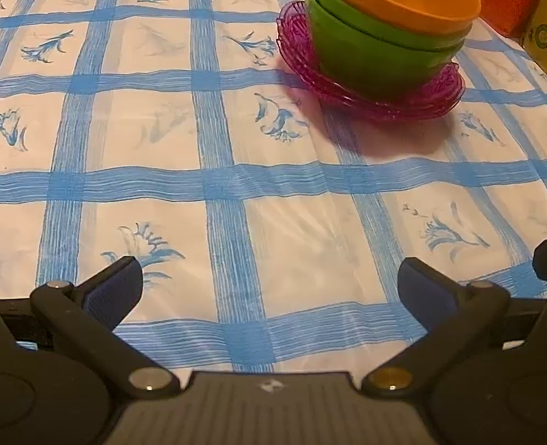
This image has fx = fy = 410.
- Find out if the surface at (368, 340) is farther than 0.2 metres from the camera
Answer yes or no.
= Yes.
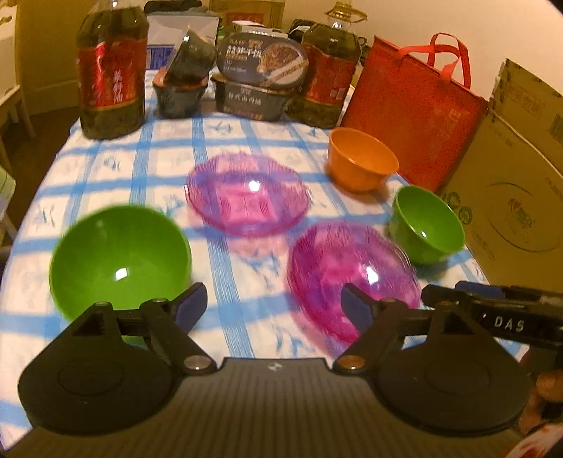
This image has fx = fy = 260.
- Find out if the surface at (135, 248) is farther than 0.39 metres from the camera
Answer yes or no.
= No.
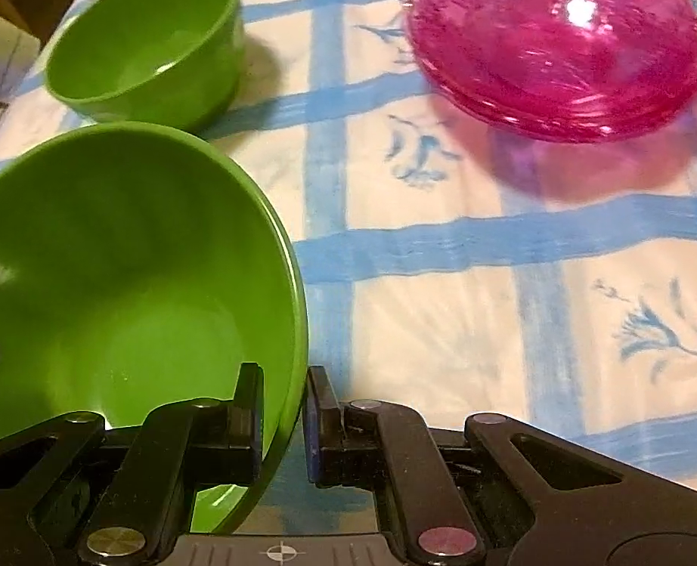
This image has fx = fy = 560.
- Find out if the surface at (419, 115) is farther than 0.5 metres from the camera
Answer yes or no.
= No.
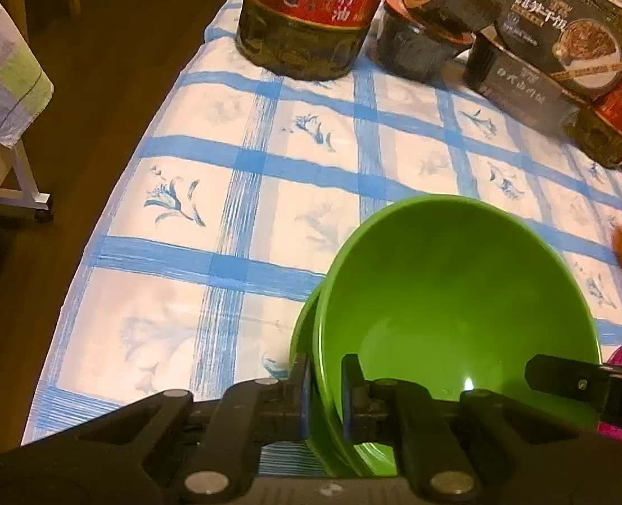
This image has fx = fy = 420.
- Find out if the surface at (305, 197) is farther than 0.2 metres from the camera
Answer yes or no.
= Yes.
